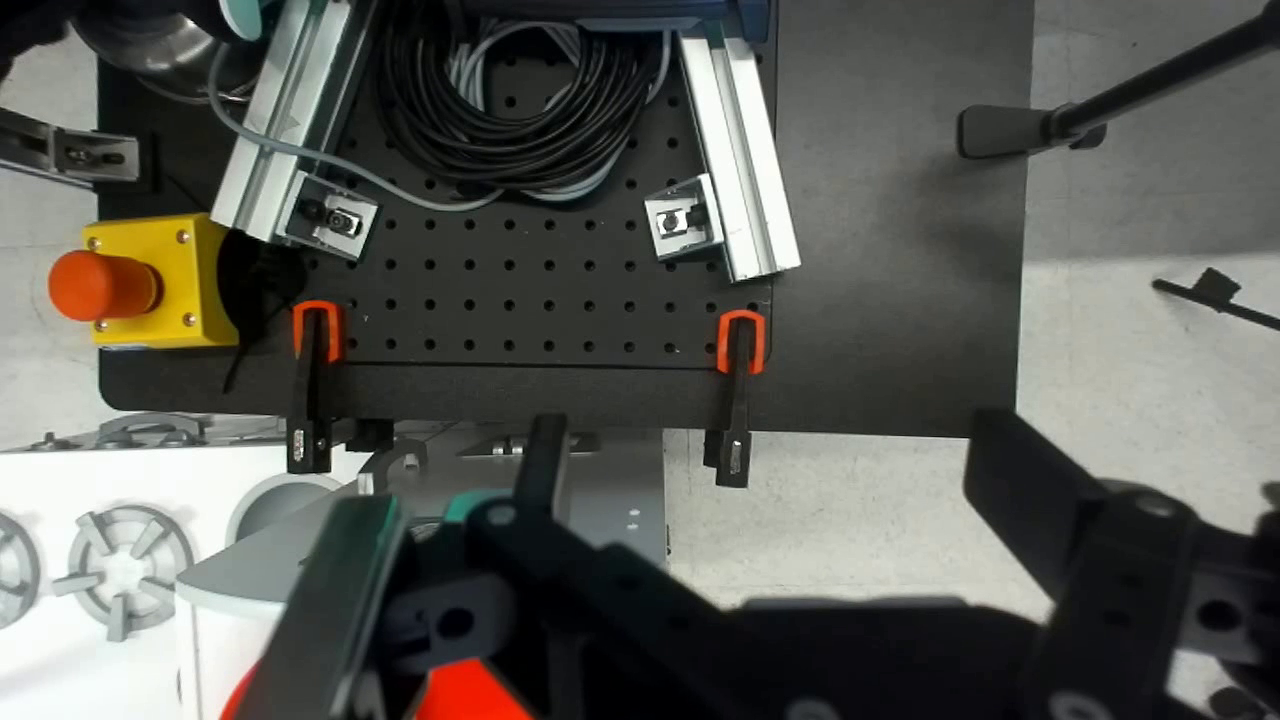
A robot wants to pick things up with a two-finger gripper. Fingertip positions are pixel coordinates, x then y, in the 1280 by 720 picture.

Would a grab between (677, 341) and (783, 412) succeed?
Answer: Yes

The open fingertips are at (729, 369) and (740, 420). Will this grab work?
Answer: No

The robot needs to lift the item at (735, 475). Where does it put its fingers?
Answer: [[708, 394], [761, 395]]

